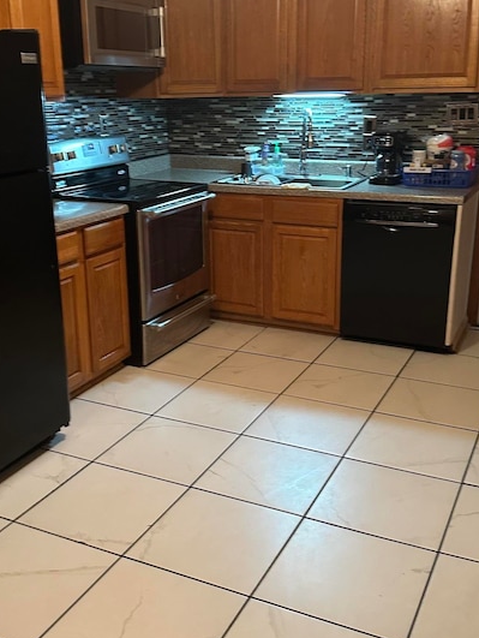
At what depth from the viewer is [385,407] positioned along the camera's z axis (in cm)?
323

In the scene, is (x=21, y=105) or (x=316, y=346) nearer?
(x=21, y=105)

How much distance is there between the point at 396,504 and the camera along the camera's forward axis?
251 cm

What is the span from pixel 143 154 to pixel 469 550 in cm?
324

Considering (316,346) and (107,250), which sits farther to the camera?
(316,346)

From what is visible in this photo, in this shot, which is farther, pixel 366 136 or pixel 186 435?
pixel 366 136

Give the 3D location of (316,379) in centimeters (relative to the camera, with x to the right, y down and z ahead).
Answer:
(39, 30, 356)

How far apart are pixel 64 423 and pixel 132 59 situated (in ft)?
6.74

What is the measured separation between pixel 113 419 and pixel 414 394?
1427 mm

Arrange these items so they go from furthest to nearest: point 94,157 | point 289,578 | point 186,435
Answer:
point 94,157
point 186,435
point 289,578

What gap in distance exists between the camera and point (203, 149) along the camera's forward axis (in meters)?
4.72

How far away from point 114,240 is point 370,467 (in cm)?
163

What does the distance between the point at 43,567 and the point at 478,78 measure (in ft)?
10.1

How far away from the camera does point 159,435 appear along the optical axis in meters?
2.98

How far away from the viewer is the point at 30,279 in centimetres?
261

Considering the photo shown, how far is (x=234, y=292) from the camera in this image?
4.28m

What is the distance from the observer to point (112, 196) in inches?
143

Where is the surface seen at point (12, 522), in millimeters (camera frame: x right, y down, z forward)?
(-783, 698, 2407)

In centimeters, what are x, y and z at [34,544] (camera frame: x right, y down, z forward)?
(-67, 74, 228)

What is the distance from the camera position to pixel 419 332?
12.6ft

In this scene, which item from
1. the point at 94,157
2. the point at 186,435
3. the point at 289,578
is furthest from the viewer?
the point at 94,157

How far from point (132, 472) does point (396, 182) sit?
2267 mm

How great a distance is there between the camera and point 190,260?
3.99 meters
